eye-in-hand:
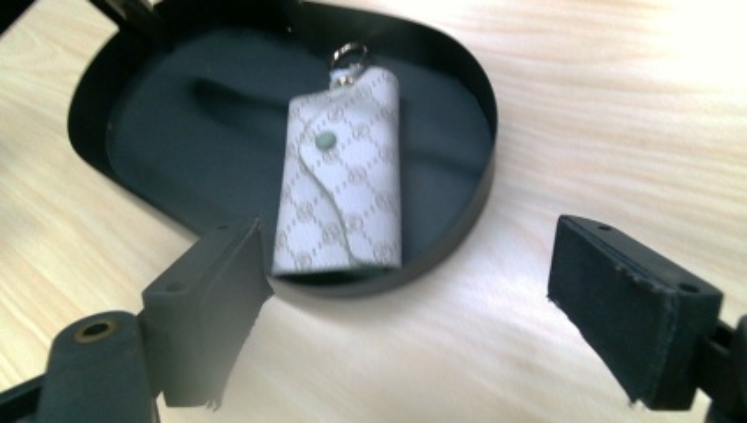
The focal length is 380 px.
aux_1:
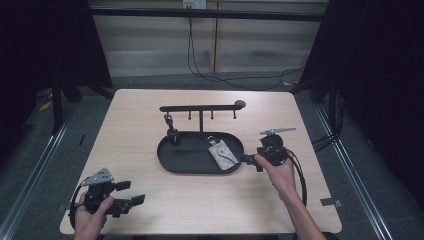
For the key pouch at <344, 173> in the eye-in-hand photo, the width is 5.9 centimeters.
